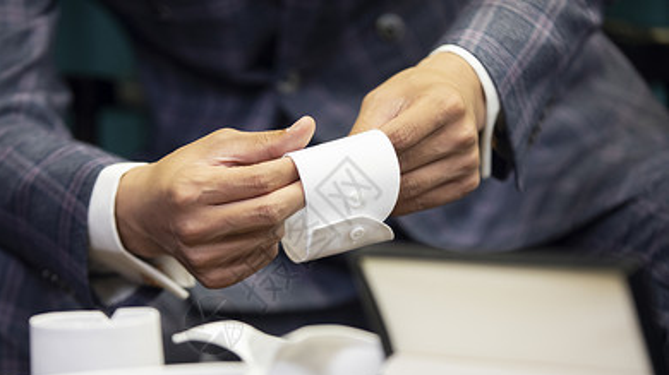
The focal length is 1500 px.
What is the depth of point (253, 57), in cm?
123.6
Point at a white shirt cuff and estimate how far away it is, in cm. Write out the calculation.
Pixel: (114, 245)
Opposite edges: (93, 187), (179, 297)
Size in the image = sqrt((179 - 93)**2 + (297 - 187)**2) = 140 px
Actual size ~ 9.0 cm
Depth = focal length * actual size / size in the image = 1500 * 9.0 / 140 = 96.4 cm
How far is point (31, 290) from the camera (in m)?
1.146
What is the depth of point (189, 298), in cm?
91.0
